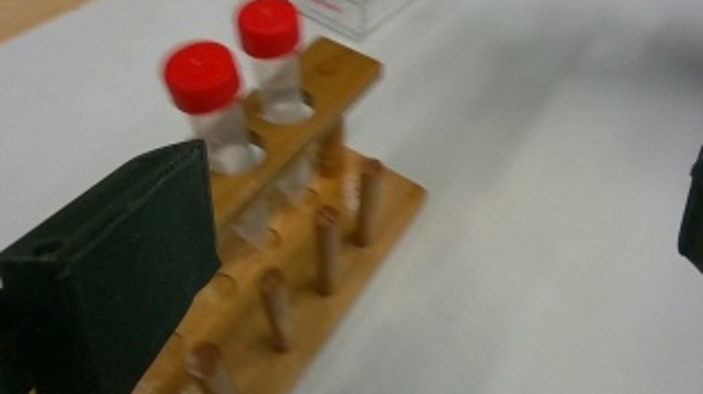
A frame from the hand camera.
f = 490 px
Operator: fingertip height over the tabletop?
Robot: around 5.4 inches
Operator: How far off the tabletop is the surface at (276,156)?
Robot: around 3.4 inches
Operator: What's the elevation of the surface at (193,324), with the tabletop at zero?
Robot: around 0.6 inches
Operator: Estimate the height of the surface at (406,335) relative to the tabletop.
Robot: around 0.0 inches
